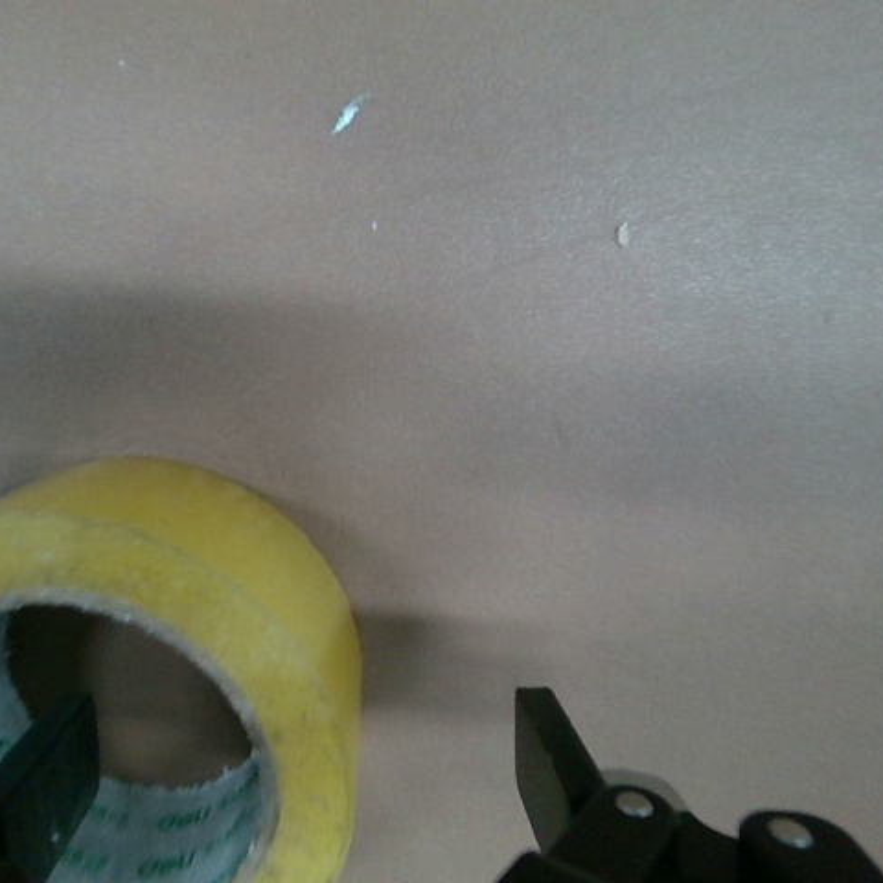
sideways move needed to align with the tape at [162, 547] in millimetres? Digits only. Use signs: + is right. -24
